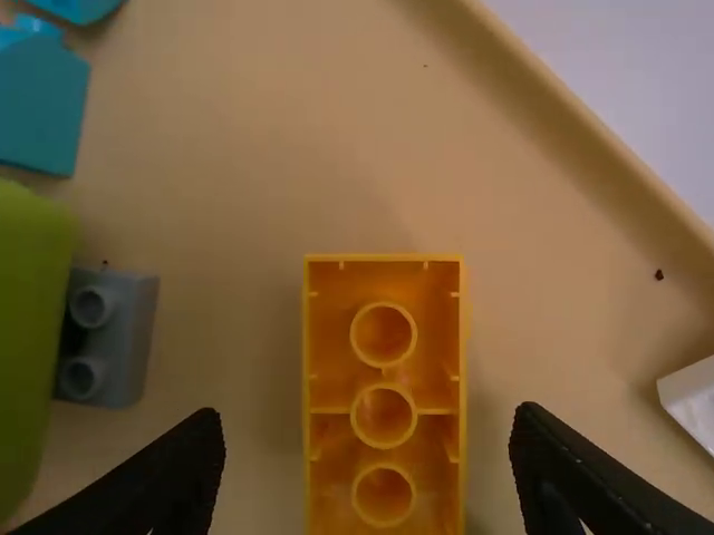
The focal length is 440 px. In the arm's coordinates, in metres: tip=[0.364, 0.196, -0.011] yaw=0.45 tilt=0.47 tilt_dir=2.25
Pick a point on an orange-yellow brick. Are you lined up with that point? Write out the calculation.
Orange-yellow brick: pixel (384, 333)
Spot straight below the gripper: (368, 429)
Offset right in the image ≈ 0.005 m
Offset up in the image ≈ 0.021 m
Image right, in the arm's axes = (cos(yaw), sin(yaw)) = (cos(0.45), sin(0.45)) = (0.900, 0.435)
Image up, in the arm's axes = (-sin(yaw), cos(yaw)) = (-0.435, 0.900)
Move = offset right × image right + offset up × image up = 0.005 × (0.900, 0.435) + 0.021 × (-0.435, 0.900) = (-0.005, 0.021) m
Target = tip + move = (0.364, 0.196) + (-0.005, 0.021) = (0.359, 0.217) m
Length of the move = √((-0.005)² + 0.021²) = 0.022 m
Lined up (within 0.02 m)? 0.022 ≥ 0.02, so no
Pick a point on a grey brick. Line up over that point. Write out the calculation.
Grey brick: pixel (119, 333)
Spot straight below the gripper: (368, 429)
Offset right in the image ≈ -0.060 m
Offset up in the image ≈ 0.020 m
Image right, in the arm's axes = (cos(yaw), sin(yaw)) = (cos(0.45), sin(0.45)) = (0.900, 0.435)
Image up, in the arm's axes = (-sin(yaw), cos(yaw)) = (-0.435, 0.900)
Move = offset right × image right + offset up × image up = -0.060 × (0.900, 0.435) + 0.020 × (-0.435, 0.900) = (-0.063, -0.008) m
Target = tip + move = (0.364, 0.196) + (-0.063, -0.008) = (0.301, 0.188) m
Length of the move = √((-0.063)² + (-0.008)²) = 0.064 m
Lined up before the move (within 0.02 m)? 0.064 ≥ 0.02, so no
